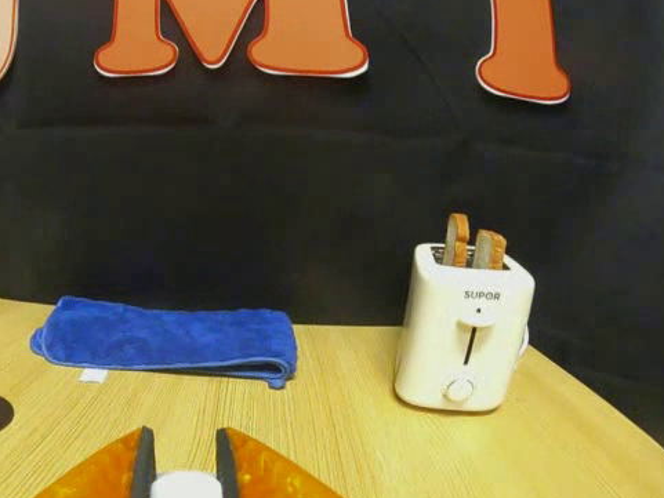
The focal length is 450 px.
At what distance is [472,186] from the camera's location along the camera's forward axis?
1.956 ft

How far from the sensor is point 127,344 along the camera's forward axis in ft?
1.58

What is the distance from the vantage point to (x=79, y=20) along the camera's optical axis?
1.582 ft

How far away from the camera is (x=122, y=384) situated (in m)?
0.43

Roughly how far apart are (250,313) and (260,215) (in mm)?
156

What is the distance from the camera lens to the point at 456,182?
59.4 cm

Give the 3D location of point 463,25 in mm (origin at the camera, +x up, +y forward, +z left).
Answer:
(332, 522, -208)

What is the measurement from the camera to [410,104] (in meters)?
0.56

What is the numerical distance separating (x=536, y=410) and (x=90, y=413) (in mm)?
476

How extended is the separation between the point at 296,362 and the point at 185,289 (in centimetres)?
21.1

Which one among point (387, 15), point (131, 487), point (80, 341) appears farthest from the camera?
point (387, 15)

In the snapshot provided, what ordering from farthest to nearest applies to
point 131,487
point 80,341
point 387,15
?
point 387,15, point 80,341, point 131,487

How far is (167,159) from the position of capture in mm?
560

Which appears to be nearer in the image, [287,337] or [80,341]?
[80,341]

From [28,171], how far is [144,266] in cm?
25.0

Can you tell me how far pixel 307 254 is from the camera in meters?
0.61

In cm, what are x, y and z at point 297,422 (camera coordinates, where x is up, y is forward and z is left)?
(-19.3, 40.9, 2.3)

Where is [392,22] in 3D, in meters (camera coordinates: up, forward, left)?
(0.332, 0.522, -0.106)

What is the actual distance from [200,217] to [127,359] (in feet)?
0.80

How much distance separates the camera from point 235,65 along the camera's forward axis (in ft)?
1.74

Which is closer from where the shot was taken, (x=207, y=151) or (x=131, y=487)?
(x=131, y=487)

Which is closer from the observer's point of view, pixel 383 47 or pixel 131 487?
pixel 131 487

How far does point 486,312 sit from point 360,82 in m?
0.35
